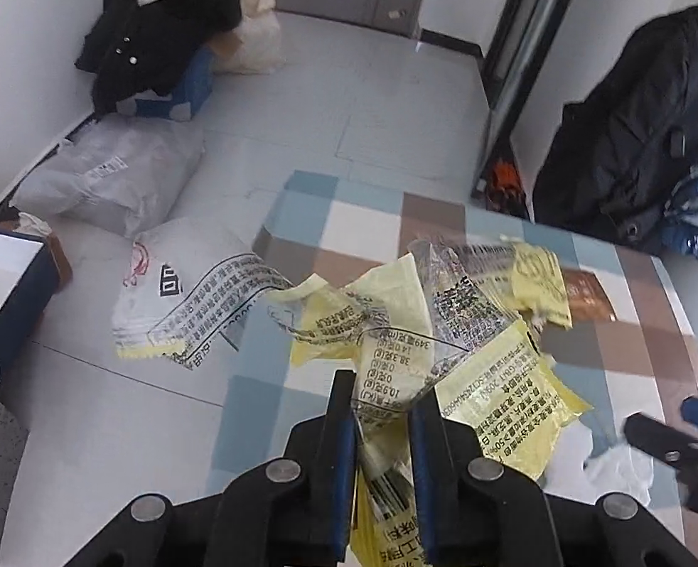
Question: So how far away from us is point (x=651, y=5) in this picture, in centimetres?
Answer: Depth: 54.1 centimetres.

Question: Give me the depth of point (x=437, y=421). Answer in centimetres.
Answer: That's 9.5 centimetres.

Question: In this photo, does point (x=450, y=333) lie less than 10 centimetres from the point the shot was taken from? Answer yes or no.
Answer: no

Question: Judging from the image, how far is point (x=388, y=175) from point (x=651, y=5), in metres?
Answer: Somewhere around 0.822 metres.

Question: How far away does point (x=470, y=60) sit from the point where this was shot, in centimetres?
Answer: I'd say 210.7 centimetres.

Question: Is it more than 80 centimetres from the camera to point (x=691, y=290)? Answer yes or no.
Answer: no

